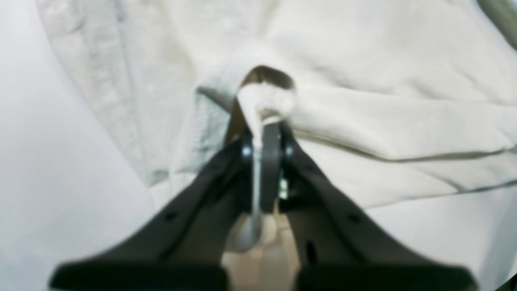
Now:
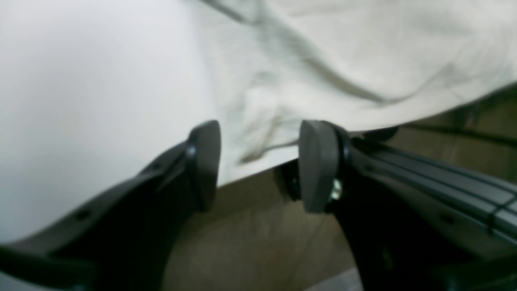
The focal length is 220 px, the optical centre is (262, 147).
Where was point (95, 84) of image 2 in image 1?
out of view
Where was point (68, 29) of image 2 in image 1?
out of view
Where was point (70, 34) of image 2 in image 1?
out of view
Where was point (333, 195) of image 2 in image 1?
moved
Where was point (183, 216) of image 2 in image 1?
on the gripper
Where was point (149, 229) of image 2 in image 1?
on the gripper
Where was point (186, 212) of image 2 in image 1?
on the gripper
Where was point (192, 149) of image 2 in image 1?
moved
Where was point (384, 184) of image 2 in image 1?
on the gripper
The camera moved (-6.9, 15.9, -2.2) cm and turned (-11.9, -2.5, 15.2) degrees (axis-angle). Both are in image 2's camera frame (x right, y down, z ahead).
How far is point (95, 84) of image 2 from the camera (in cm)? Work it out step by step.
Match in image 1: out of view, so can't triangulate
Estimated depth: about 14.7 cm
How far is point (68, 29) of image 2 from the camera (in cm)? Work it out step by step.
Match in image 1: out of view, so can't triangulate
Estimated depth: about 13.5 cm
